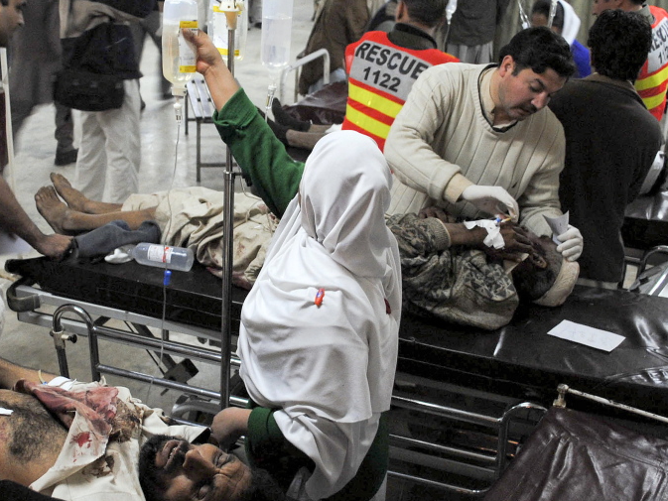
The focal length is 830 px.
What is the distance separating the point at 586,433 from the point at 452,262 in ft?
2.86

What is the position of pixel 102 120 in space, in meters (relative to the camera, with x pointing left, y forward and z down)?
(1.54, 5.47, -0.87)

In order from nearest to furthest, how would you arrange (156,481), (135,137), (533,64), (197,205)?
(156,481) → (533,64) → (197,205) → (135,137)

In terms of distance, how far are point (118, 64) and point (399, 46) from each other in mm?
1888

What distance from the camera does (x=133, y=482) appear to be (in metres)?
2.08

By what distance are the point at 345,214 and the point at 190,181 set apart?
4895 millimetres

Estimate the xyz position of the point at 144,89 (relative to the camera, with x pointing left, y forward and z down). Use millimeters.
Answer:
(2086, 9055, -1766)

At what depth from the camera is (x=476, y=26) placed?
28.8ft

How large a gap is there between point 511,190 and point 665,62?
2189 mm

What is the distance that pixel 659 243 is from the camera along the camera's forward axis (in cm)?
424

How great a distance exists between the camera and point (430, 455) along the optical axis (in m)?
2.96

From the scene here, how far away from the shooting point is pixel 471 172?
128 inches

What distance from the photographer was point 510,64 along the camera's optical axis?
306 cm

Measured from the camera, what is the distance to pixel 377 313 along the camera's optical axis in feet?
7.18

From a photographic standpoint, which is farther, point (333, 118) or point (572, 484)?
point (333, 118)

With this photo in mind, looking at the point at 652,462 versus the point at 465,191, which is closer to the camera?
the point at 652,462

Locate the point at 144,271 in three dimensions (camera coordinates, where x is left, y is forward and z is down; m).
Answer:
(0.77, 3.31, 0.08)

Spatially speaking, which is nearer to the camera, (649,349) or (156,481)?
(156,481)

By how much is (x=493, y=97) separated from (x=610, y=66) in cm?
65

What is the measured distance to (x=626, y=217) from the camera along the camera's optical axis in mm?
4175

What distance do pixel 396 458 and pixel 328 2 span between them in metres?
5.21

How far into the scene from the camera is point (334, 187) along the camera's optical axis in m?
2.10

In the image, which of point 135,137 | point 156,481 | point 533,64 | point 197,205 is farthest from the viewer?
point 135,137
